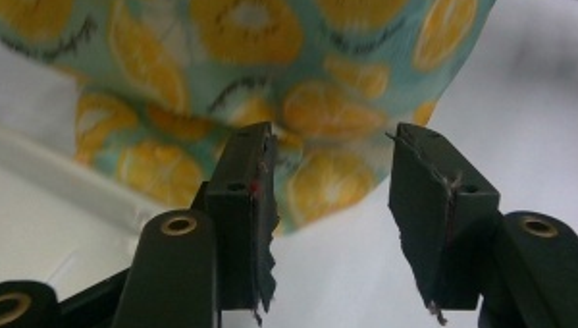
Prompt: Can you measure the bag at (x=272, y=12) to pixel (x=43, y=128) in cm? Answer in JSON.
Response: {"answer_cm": 16.8}

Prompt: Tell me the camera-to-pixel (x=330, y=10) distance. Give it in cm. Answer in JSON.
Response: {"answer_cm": 13.7}

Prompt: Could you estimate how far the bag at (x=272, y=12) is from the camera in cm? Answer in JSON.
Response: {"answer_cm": 14.5}

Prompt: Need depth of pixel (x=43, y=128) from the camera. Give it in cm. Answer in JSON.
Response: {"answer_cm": 23.9}

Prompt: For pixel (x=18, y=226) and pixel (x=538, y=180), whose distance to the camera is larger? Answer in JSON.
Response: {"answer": "pixel (x=538, y=180)"}

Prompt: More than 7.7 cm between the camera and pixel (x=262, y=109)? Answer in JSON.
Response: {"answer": true}

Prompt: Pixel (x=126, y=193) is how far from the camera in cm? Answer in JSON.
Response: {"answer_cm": 18.0}

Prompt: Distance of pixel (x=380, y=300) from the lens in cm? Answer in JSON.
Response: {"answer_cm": 20.5}

